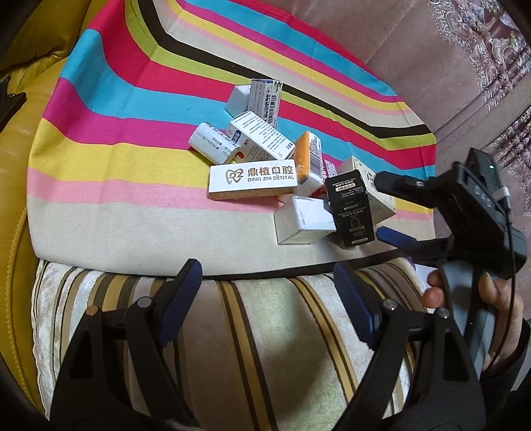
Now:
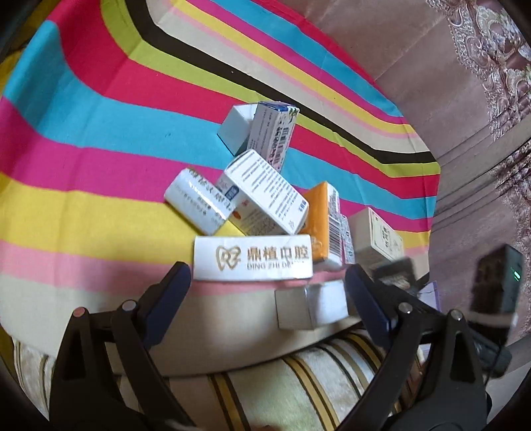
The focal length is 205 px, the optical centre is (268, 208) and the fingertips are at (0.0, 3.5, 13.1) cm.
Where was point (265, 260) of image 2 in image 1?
[261, 175]
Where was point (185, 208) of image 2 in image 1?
[203, 147]
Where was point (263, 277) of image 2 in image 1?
[260, 186]
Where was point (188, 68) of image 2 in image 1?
[198, 65]
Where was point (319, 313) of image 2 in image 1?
[308, 220]
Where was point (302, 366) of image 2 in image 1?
[302, 282]
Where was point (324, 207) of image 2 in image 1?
[306, 146]
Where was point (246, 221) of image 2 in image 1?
[248, 158]
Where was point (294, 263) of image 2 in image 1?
[282, 176]
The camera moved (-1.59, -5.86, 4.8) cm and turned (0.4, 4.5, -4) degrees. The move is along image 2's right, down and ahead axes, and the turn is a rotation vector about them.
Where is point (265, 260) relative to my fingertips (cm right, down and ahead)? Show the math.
In image 1: (261, 175)
Lens distortion: small
Corrected for the turn = (261, 175) rotated by (-0.4, -4.5, 4) degrees = (247, 175)
Parallax in y = 175 - 260 = -85 px
Pixels from centre = 175 - 208 = -33 px
Depth = (focal length · move down - pixels from centre · move ahead) / parallax = (205 · (-5.86) - (-33) · 4.8) / (-85) = (-1201.3 - (-158.4)) / (-85) = -1042.9 / (-85) = 12.3 cm
Right of the camera = (x - centre x) · depth / focal length = (265 - 268) · 12.3 / 205 = -0.2 cm
Down from the camera = (y - centre y) · depth / focal length = (260 - 208) · 12.3 / 205 = 3.1 cm
From the fingertips = (right, down, depth) - fingertips = (-0.2, 3.1, 12.3) - (0.0, 3.5, 13.1) = (-0.2, -0.4, -0.8) cm
Would closing now pinch that exact spot? yes
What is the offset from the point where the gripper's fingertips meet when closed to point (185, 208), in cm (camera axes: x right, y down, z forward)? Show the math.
In image 1: (203, 147)
Lens distortion: too large to triangulate
Estimated depth ≈ 12.2 cm
Right of the camera ≈ -5.3 cm
Down from the camera ≈ 0.0 cm
From the fingertips = (right, down, depth) - fingertips = (-5.3, 0.0, 12.2) - (0.0, 3.5, 13.1) = (-5.3, -3.5, -0.9) cm
Would closing now pinch that exact spot? no
